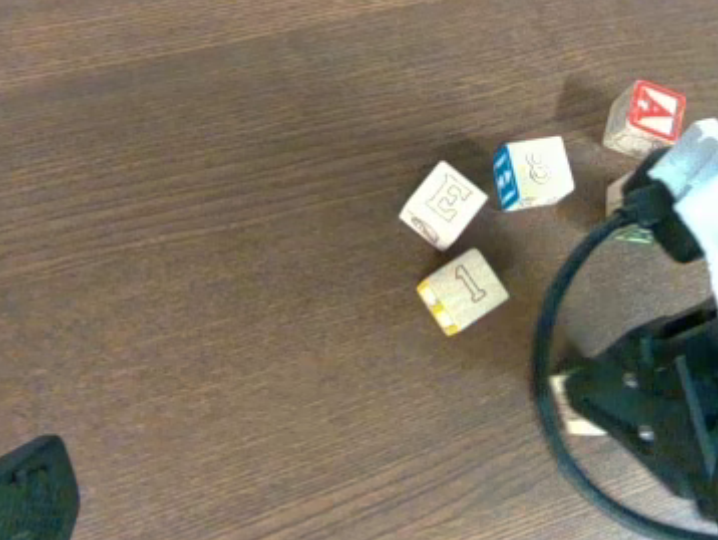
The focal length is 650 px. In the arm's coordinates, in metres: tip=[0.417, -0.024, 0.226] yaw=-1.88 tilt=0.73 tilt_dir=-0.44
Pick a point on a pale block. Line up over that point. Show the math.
Pale block: pixel (462, 290)
Spot straight below the gripper: (338, 430)
Error right in the picture ~ 0.056 m
Error up in the picture ~ 0.066 m
Picture right, in the arm's axes = (cos(yaw), sin(yaw)) = (cos(-1.88), sin(-1.88)) = (-0.304, -0.953)
Picture up, in the arm's axes = (-sin(yaw), cos(yaw)) = (0.953, -0.304)
Move = error right * picture right + error up * picture up = 0.056 * (-0.304, -0.953) + 0.066 * (0.953, -0.304) = (0.046, -0.073) m
Target = tip + move = (0.417, -0.024) + (0.046, -0.073) = (0.463, -0.097) m
Distance to move = sqrt(0.046**2 + (-0.073)**2) = 0.086 m
Lined up before the move (within 0.02 m)? 0.086 >= 0.02, so no
